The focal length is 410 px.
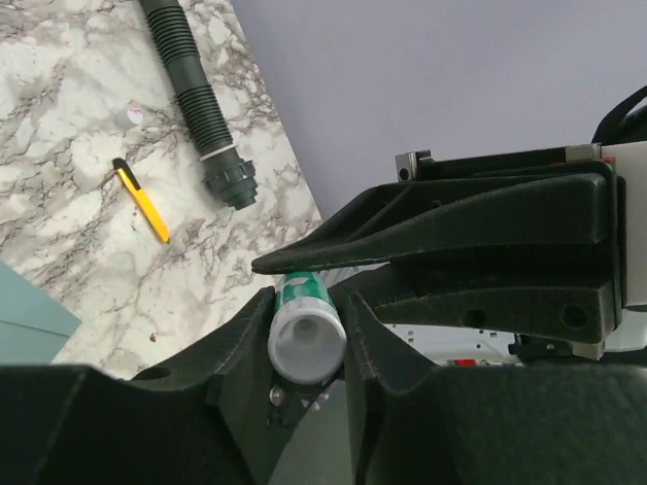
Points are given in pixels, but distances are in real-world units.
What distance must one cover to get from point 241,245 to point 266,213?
89 millimetres

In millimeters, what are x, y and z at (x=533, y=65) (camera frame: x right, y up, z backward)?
(320, 271, -609)

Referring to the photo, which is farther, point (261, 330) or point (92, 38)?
point (92, 38)

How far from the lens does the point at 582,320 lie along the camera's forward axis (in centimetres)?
13.6

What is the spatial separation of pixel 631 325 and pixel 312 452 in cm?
49.7

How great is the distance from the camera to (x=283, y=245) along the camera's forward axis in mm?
699

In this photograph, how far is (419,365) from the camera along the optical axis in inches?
3.08

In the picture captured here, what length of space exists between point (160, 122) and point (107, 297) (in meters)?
0.228

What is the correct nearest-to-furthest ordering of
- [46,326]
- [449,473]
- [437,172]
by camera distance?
1. [449,473]
2. [437,172]
3. [46,326]

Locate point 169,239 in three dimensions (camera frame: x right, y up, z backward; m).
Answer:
(-0.183, 0.004, -0.480)

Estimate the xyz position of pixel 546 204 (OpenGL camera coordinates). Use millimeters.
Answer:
(72, 12, -129)

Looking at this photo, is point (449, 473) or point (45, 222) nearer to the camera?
point (449, 473)

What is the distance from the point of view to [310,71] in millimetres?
723

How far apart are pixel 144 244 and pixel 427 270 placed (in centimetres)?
37.7

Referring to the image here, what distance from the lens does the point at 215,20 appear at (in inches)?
25.08

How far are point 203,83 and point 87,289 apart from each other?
0.293 metres

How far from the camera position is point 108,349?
1.302 ft

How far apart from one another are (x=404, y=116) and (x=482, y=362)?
43.3 centimetres

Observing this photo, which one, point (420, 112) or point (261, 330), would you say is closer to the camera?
point (261, 330)

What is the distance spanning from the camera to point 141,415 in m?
0.046

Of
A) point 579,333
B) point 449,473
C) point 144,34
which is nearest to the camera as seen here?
point 449,473

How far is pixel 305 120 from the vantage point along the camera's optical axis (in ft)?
2.526

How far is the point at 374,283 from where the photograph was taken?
16.2 cm
